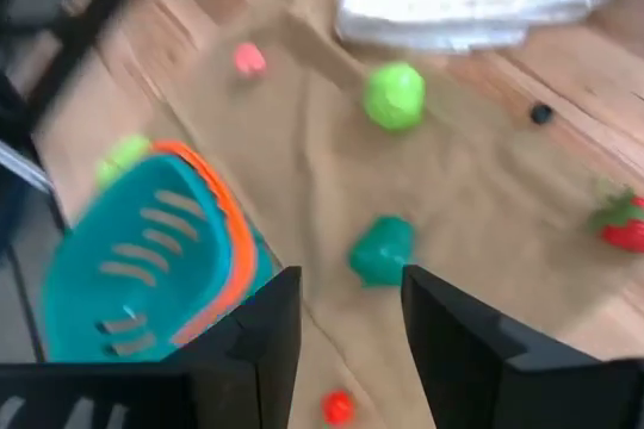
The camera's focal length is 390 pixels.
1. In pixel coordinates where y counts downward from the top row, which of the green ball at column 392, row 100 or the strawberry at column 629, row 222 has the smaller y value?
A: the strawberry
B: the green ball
B: the green ball
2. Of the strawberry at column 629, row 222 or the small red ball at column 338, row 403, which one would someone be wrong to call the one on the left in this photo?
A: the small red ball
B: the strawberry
B: the strawberry
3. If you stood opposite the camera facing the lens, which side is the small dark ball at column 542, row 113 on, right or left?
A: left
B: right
A: left
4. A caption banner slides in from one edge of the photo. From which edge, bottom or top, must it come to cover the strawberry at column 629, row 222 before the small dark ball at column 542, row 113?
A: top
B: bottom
B: bottom
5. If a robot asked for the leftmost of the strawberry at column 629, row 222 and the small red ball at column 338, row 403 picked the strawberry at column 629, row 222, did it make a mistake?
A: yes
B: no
A: yes
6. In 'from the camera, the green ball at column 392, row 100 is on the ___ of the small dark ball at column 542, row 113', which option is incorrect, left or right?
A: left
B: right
B: right
